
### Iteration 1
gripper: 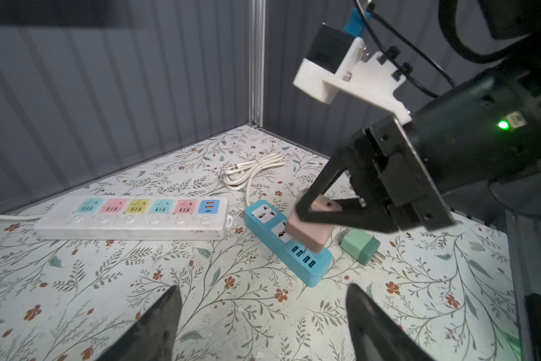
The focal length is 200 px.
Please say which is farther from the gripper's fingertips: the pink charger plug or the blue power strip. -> blue power strip

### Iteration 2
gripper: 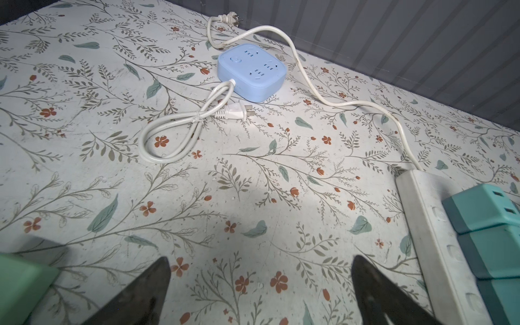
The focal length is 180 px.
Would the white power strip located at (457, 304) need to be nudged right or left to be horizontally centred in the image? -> left
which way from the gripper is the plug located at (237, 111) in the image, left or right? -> left
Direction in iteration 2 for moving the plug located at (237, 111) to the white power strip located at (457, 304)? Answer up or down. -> down
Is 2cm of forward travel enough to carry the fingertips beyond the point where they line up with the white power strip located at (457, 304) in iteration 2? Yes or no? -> No.
